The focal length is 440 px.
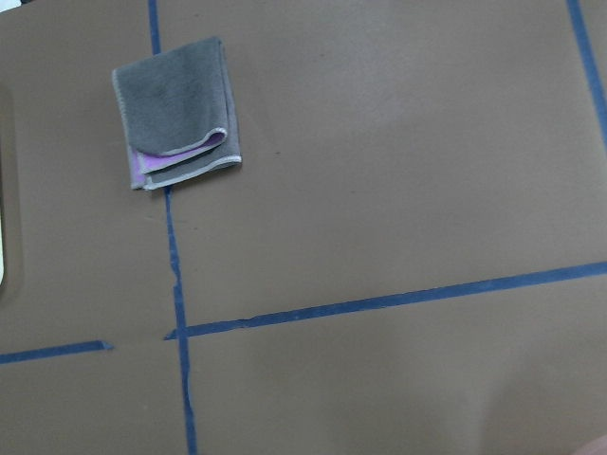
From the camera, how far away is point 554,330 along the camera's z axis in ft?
1.172

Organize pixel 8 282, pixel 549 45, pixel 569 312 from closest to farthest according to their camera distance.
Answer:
pixel 569 312, pixel 549 45, pixel 8 282

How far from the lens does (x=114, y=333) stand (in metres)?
0.436

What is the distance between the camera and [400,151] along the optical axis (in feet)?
1.319

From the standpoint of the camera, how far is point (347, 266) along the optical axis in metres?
0.398

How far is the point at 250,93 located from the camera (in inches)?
17.31

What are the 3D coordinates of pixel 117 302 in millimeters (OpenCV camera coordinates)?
(-188, 77, 440)

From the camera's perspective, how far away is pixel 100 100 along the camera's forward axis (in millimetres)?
475

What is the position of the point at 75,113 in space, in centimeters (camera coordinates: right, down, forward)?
(-25.1, -12.4, 47.9)

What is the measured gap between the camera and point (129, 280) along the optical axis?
440mm

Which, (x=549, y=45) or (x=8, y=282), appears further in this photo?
(x=8, y=282)

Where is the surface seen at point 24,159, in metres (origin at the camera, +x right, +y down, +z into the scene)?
(-0.311, -0.074, 0.485)

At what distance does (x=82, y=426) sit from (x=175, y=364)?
116 millimetres

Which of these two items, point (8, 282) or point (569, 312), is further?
point (8, 282)

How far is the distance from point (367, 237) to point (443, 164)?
94mm

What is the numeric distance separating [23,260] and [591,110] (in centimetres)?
57.0

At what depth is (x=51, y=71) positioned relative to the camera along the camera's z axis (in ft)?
1.617

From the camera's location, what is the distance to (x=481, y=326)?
369 mm

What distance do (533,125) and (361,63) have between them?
0.539ft

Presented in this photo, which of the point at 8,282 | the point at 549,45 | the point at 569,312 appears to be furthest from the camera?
the point at 8,282

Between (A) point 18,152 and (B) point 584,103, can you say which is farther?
(A) point 18,152

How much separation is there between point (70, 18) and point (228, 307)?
1.240 ft

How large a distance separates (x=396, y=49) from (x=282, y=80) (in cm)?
11.4
